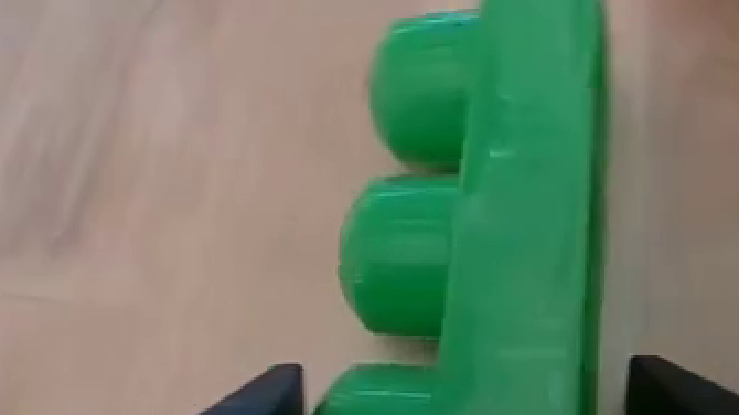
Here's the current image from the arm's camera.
From the viewpoint of this photo, the long green block near <512, 296> is 87 mm away.
From the lens, the surface at <49, 18> is about 182 mm away.
Of the pair the surface at <479, 219> and the surface at <726, 151>, the one farther out is the surface at <726, 151>.
Along the camera's viewing axis, the surface at <660, 413> is 89 mm out.
The actual distance between the surface at <237, 100> and the long green block near <512, 296> is close to 91 mm.
The surface at <237, 100> sits 158 mm from the camera.
